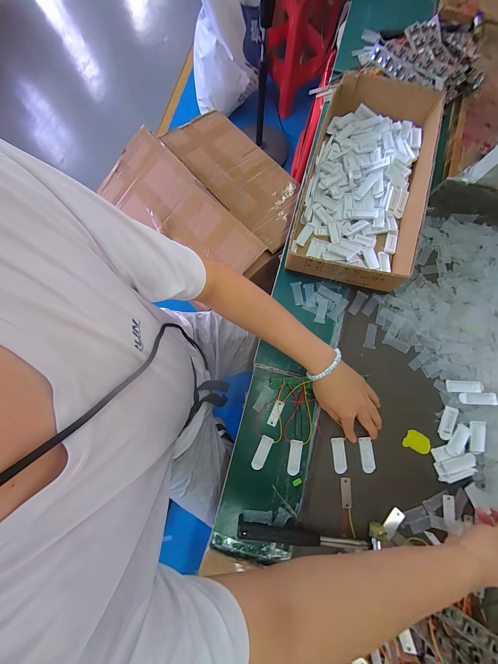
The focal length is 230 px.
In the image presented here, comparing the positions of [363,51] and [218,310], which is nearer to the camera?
[218,310]

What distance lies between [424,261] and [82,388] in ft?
1.972

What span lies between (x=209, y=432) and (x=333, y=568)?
361mm

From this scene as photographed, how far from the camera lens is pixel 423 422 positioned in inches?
16.47

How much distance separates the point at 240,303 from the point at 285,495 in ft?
1.109

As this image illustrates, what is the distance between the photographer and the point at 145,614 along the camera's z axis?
0.187 metres

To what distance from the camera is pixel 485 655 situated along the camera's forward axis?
1.111 feet

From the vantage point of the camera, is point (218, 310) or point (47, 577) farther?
point (218, 310)

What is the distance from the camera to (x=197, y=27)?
1.157 m

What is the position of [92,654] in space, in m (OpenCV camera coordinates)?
(-0.102, 0.210, 0.150)

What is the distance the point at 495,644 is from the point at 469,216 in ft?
2.340

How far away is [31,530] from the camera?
0.137 m

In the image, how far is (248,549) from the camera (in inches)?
15.05

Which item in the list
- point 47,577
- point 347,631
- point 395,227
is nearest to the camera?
point 47,577

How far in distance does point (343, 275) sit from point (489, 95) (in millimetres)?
599

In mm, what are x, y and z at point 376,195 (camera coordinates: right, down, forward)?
(266, -285, 480)

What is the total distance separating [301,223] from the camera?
1.622ft

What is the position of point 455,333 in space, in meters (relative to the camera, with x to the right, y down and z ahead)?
(0.386, 0.004, 0.430)

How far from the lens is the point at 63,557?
152 mm

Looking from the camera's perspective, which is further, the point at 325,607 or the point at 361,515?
the point at 361,515

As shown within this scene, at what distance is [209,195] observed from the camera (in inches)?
27.25

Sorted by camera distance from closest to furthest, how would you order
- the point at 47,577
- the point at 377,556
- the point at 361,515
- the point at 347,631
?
the point at 47,577 → the point at 347,631 → the point at 377,556 → the point at 361,515

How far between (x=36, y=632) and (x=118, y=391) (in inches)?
5.64
